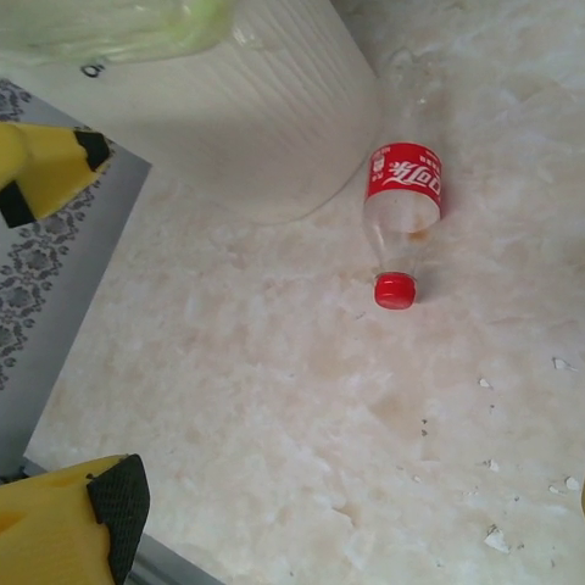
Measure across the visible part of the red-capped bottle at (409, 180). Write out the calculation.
Actual span ≈ 5.7 cm
Opposite edges: (368, 179), (440, 181)
Span in pixels = √((440 − 368)² + (181 − 179)²) = 72 px
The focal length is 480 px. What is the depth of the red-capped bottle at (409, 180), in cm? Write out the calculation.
Depth = focal length × actual span / span in pixels = 480 × 5.7 / 72 = 38.0 cm
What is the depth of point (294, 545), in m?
0.362
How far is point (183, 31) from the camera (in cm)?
31.6
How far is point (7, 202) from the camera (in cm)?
26.9
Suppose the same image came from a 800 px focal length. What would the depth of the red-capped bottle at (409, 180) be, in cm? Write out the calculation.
Depth = focal length × actual span / span in pixels = 800 × 5.7 / 72 = 63.3 cm
